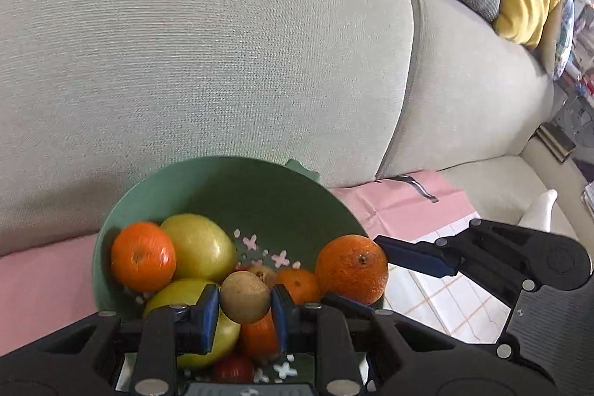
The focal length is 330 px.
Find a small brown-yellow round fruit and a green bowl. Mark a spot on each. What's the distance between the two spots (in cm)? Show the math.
Small brown-yellow round fruit: at (245, 301), depth ~ 13.4 cm
Green bowl: at (277, 208), depth ~ 28.7 cm
Offset across the image ~ 5.0 cm
Depth offset = 28.7 - 13.4 = 15.3 cm
Distance = sqrt(offset across the image**2 + depth offset**2) = sqrt(5.0**2 + 15.3**2) = 16.1 cm
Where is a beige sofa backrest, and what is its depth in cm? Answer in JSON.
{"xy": [66, 60], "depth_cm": 19.7}
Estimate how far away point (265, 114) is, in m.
0.302
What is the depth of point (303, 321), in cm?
10.5
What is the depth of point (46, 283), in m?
0.237
